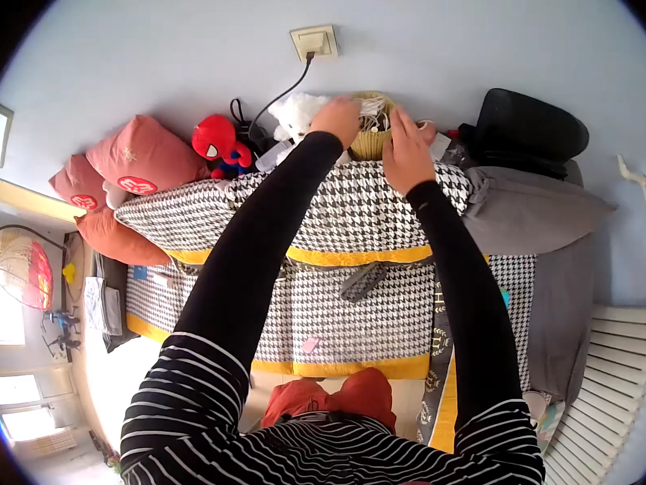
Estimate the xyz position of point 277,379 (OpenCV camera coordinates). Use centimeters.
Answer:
(-29.2, 83.9, 134.9)

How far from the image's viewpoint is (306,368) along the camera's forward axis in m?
0.965

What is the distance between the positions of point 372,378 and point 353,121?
2.688ft

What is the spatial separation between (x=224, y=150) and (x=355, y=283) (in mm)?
687

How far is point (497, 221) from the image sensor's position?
521 millimetres

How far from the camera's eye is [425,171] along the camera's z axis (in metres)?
0.359

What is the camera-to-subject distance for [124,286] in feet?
3.959

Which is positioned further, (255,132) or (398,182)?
(255,132)

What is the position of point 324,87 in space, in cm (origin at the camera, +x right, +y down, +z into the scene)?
(-0.1, -38.1, 52.4)

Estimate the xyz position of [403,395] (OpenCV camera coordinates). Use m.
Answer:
(0.468, 0.912, 1.222)

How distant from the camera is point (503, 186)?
46.0 cm

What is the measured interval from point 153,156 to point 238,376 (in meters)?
0.672

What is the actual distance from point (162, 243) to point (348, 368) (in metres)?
0.914

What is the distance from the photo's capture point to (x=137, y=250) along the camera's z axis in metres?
1.006

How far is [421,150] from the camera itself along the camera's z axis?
0.367 m

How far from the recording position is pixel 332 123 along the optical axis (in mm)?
377

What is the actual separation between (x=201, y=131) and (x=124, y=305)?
1.348 m

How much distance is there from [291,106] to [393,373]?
1030 millimetres

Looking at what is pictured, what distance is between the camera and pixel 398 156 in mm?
373
